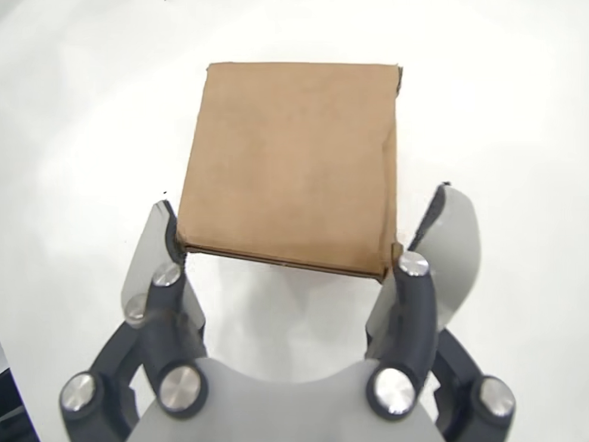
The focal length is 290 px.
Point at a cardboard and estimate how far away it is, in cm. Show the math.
Pixel: (292, 175)
Endpoints: (188, 167), (395, 172)
Apparent size = sqrt((395 - 188)^2 + (172 - 167)^2) = 207 px
Real size: about 7.8 cm
Depth = focal length * real size / apparent size = 290 * 7.8 / 207 = 10.9 cm
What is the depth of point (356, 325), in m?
0.170
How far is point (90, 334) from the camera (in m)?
0.190
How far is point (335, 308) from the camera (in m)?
0.174
